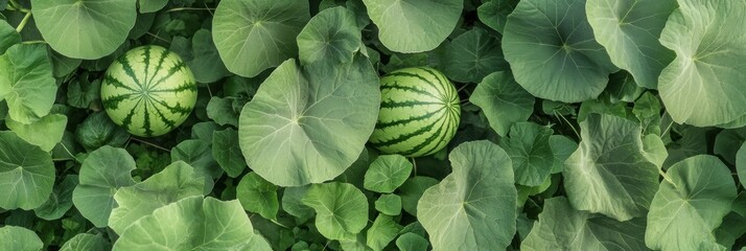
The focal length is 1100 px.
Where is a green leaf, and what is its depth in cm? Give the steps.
Position in the image: (309, 120)
Endpoints: (247, 162), (376, 76)
Apparent size = sqrt((376 - 247)^2 + (162 - 76)^2) = 155 px
True size ≈ 34.4 cm
Distance from the camera = focal length * true size / apparent size = 1100 * 34.4 / 155 = 244.1 cm
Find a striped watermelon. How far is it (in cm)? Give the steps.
Position in the image: (148, 91)
Endpoints: (101, 94), (195, 88)
Apparent size = sqrt((195 - 101)^2 + (94 - 88)^2) = 94 px
True size ≈ 20.7 cm
Distance from the camera = focal length * true size / apparent size = 1100 * 20.7 / 94 = 242.2 cm
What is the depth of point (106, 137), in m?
2.532
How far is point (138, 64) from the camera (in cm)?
241.1
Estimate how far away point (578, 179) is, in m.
2.462
